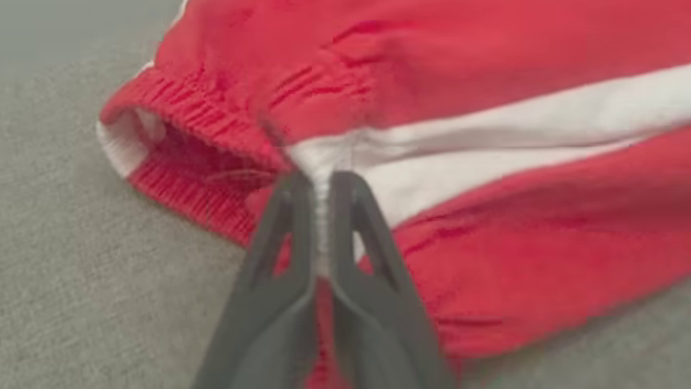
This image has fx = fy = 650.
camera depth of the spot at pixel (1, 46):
47.9 centimeters
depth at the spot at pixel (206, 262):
19.2 centimeters
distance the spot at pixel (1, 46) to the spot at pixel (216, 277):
39.2 centimeters
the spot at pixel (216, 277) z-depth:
18.9 centimeters
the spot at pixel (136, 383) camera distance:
16.7 centimeters
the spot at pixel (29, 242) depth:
19.5 centimeters
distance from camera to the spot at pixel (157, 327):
17.8 centimeters
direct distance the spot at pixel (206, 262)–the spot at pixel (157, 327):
2.4 centimeters
